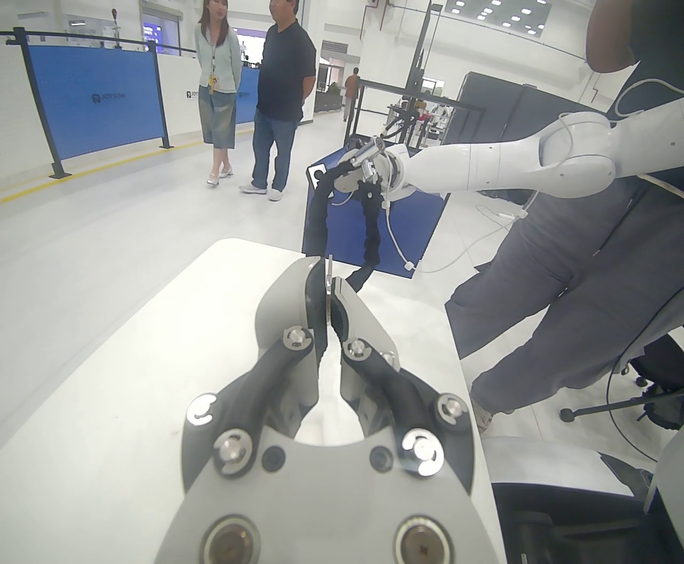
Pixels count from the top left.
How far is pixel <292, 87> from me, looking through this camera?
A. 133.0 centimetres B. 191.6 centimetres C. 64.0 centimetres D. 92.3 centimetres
B
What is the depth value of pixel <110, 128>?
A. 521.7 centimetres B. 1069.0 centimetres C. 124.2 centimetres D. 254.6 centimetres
D
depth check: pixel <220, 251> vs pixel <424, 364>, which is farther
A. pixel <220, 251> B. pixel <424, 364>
A
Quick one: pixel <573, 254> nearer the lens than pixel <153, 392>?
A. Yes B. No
B
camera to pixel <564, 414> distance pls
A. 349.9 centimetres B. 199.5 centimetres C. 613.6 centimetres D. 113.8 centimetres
D
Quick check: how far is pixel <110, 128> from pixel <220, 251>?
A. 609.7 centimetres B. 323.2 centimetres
B
